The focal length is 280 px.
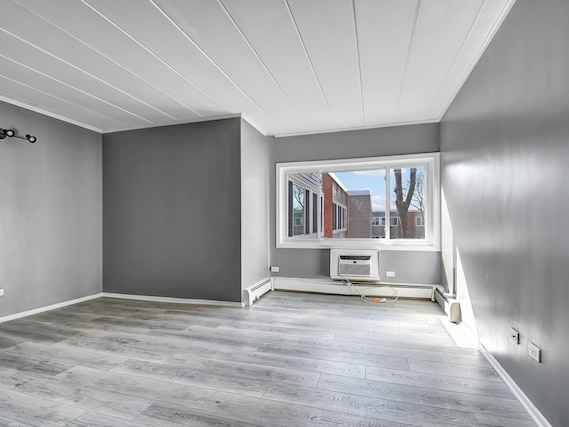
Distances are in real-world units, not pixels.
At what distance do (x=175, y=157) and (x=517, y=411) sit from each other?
417cm

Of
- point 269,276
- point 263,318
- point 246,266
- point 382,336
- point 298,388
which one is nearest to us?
point 298,388

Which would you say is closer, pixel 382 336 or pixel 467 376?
pixel 467 376

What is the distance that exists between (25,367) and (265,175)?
3376mm

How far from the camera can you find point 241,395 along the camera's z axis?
1.76 meters

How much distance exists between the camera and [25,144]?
335 cm

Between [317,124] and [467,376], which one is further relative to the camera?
[317,124]

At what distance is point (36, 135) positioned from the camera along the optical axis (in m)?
3.46

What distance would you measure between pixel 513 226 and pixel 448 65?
5.28 feet

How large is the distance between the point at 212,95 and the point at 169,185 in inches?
59.4

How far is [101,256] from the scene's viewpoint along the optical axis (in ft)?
14.0

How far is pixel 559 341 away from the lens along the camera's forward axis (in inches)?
51.5

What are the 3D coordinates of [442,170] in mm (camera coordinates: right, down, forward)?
(2131, -580, 3737)

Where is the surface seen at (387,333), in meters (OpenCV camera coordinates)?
(1.01, 1.17, 2.72)

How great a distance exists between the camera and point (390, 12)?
1847 mm

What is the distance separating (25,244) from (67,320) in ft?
3.45

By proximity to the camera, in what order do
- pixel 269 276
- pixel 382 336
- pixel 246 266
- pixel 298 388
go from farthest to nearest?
pixel 269 276 > pixel 246 266 > pixel 382 336 > pixel 298 388

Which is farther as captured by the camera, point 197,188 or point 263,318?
point 197,188

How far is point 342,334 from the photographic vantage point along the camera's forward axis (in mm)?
2702

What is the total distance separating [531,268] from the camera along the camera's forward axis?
1562 mm

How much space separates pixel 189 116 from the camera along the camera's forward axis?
12.2 ft

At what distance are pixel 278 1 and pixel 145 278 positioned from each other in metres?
3.77

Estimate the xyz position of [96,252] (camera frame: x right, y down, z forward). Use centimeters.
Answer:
(-281, 58, 421)
